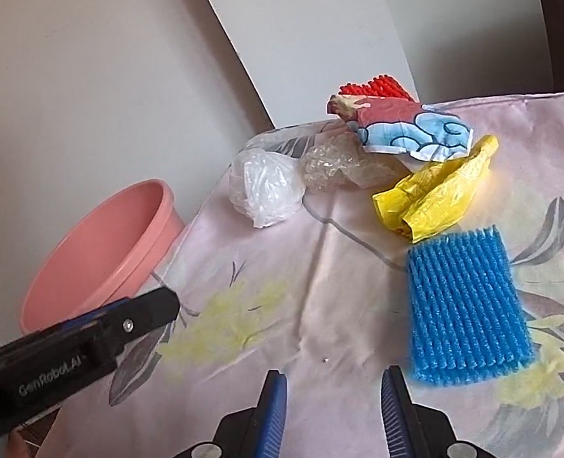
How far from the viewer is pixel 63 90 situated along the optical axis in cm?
66.5

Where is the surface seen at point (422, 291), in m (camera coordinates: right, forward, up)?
(0.070, 0.183, -0.030)

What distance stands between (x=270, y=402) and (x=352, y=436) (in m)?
0.080

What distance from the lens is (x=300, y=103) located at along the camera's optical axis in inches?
26.35

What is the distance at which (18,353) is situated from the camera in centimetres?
10.5

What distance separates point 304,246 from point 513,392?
0.564ft

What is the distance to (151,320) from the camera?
0.181 meters

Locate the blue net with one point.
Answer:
(464, 315)

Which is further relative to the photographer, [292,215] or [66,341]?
[292,215]

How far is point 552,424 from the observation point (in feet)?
0.373

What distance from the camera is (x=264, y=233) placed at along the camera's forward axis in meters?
0.311

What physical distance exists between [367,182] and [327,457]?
183 millimetres

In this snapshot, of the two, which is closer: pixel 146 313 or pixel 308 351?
pixel 146 313

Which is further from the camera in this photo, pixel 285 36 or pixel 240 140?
pixel 240 140

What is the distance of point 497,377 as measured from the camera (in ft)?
0.465

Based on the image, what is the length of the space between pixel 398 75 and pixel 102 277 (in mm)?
596

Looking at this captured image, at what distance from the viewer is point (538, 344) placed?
0.142 m

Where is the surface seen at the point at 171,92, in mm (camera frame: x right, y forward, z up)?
(-221, 720, 272)
